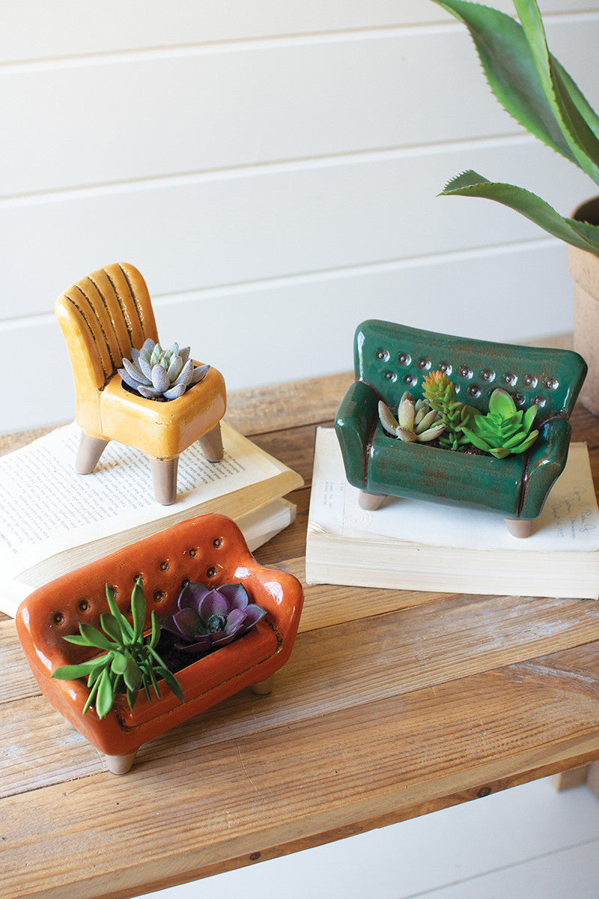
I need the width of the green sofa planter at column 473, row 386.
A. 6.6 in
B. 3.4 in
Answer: A
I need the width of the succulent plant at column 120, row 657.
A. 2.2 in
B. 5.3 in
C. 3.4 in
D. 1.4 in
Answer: C
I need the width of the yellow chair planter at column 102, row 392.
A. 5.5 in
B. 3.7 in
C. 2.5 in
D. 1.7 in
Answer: B
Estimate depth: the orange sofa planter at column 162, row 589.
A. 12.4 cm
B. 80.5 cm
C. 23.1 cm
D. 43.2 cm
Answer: B
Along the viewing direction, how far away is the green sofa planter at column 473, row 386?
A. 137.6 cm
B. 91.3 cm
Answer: B
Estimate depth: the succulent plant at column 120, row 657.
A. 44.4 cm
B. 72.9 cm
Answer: B
